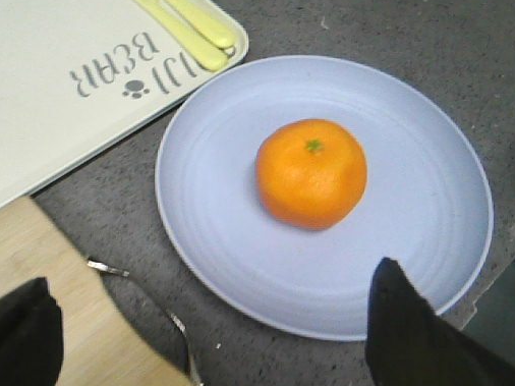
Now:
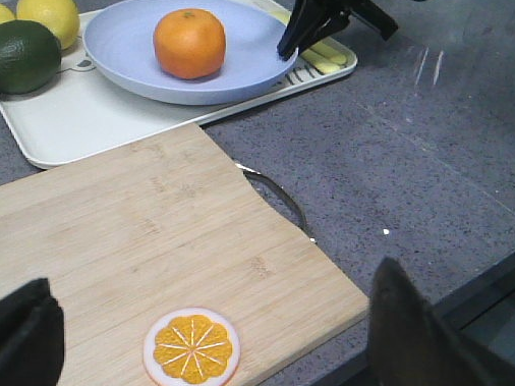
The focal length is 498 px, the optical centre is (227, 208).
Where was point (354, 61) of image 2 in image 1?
[245, 46]
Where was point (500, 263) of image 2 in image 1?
hidden
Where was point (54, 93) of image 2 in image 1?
out of view
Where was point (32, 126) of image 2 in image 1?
out of view
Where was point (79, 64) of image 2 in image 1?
out of view
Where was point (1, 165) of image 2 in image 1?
out of view
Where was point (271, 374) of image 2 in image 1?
out of view
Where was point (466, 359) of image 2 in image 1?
on the gripper
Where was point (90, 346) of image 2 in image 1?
out of view
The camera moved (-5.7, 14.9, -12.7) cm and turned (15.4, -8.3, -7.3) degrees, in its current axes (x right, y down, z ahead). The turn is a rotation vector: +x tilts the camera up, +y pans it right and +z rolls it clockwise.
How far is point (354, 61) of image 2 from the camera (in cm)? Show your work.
Same point in image 1: (245, 46)
Lens distortion: small
Without the rotation = (245, 46) rotated by (-15.4, 8.3, 7.3) degrees = (327, 191)
Parallax in y = 191 − 61 = 130 px
Pixels from centre = 191 − 208 = -17 px
Depth = (focal length × move down − pixels from centre × move ahead) / parallax = (498 × 14.9 − (-17) × (-12.7)) / 130 = (7420.2 − 215.9) / 130 = 7204.3 / 130 = 55.4 cm
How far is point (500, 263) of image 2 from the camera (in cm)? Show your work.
Same point in image 1: hidden, so can't triangulate
Estimated depth ≈ 38.2 cm
